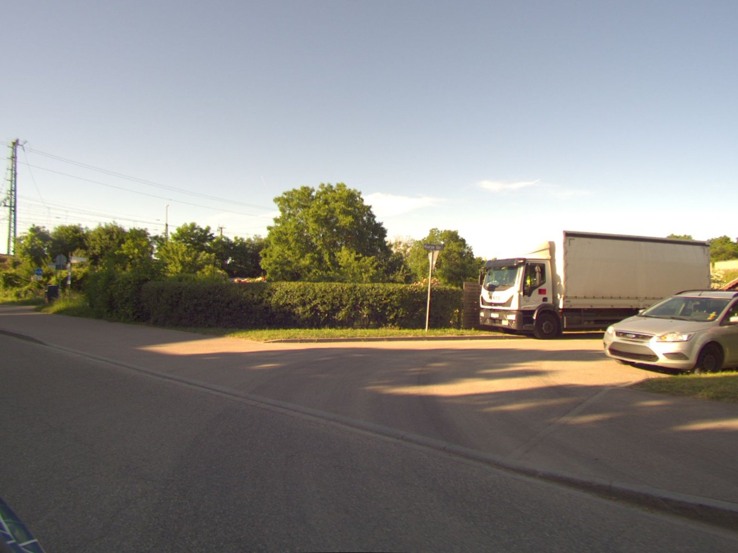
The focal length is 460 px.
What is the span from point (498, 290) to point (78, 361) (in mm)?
12672

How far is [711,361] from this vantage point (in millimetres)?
8003

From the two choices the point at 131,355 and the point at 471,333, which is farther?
the point at 471,333

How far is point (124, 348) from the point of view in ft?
41.3

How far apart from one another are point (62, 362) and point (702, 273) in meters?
21.4

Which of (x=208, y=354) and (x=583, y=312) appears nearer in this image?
(x=208, y=354)

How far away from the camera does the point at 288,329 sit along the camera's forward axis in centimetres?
1646

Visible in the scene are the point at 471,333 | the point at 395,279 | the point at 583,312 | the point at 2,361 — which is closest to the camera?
the point at 2,361

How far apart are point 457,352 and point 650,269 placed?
10018 mm

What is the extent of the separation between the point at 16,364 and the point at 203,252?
71.1m

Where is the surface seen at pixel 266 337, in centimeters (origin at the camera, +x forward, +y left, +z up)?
(1418, 318, -183)

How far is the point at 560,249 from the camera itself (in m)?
15.8

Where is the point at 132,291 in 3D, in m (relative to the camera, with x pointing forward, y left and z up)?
(18.55, 9.67, -0.62)

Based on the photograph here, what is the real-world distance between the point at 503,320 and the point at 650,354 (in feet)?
24.7

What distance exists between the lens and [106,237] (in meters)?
59.7

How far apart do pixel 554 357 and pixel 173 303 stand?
13.4 meters

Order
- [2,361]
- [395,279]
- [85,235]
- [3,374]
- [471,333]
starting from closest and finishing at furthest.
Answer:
[3,374] < [2,361] < [471,333] < [395,279] < [85,235]

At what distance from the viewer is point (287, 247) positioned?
167ft

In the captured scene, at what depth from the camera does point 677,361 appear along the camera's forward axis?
7.87 m

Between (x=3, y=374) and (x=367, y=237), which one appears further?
(x=367, y=237)

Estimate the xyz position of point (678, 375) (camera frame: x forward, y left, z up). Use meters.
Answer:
(8.49, -5.58, -1.75)

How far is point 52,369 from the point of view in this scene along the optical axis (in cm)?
918

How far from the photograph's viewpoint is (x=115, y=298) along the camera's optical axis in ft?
64.2
